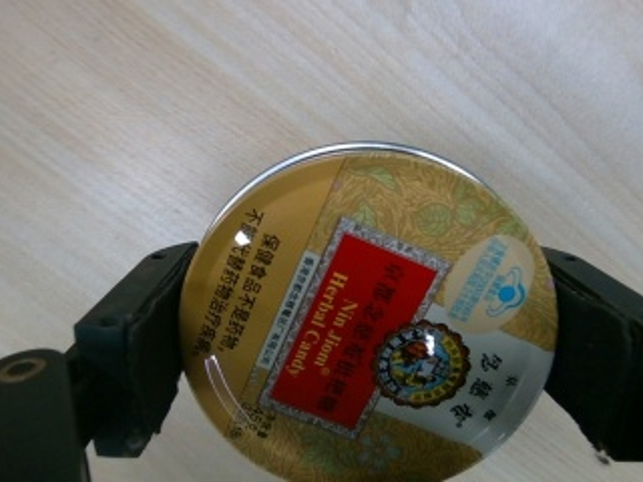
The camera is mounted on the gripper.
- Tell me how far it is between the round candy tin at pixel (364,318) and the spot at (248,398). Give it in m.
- roughly 0.025 meters
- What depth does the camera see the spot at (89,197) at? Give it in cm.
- roughly 13.0 centimeters
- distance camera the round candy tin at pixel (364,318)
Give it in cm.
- roughly 7.0 centimeters
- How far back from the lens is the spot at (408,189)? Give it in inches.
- roughly 2.6 inches
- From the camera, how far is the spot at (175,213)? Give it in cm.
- roughly 13.0 centimeters
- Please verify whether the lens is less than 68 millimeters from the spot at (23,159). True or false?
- false
